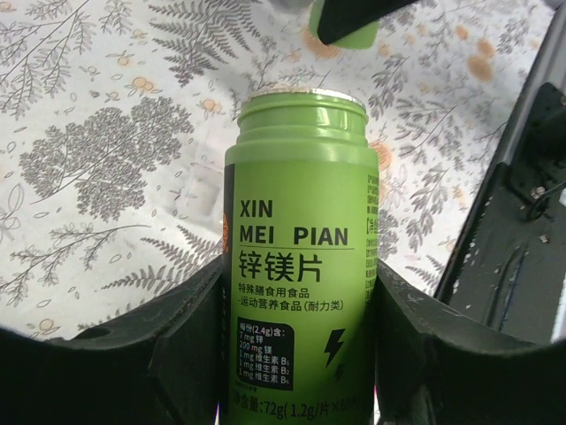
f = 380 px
1. Work out how far the surface at (55, 65) is from the camera's viewpoint. Roughly is fine.
13 inches
2. At what distance from the camera does the bottle @ (299, 239) appear? Roughly is fine.
4 inches
3. So how far away from us is the surface at (436, 312) in this picture? Roughly is fine.
3 inches
4. I need the actual distance from the surface at (55, 65) to the bottle @ (299, 239), not the on-screen one. Roughly is fine.
12 inches
5. Estimate how far from the lens the surface at (193, 130) is. Roughly is fine.
13 inches
6. Along the optical axis, what's the offset from the surface at (43, 169) to the surface at (432, 78)? Roughly is fine.
6 inches
